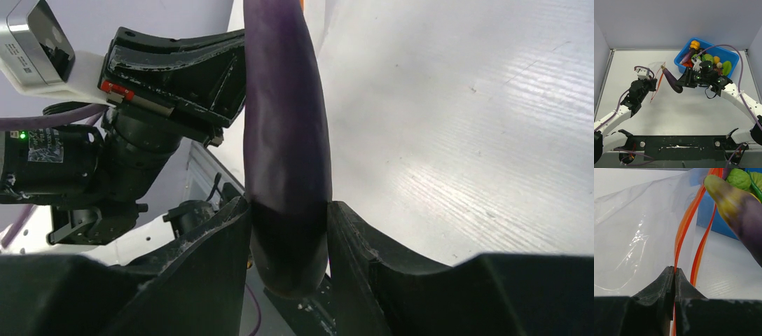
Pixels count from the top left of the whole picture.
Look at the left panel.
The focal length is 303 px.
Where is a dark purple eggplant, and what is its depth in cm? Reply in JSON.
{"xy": [286, 133], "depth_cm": 13.8}
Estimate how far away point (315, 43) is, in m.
0.446
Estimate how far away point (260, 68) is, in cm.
14.2
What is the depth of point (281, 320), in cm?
52.6
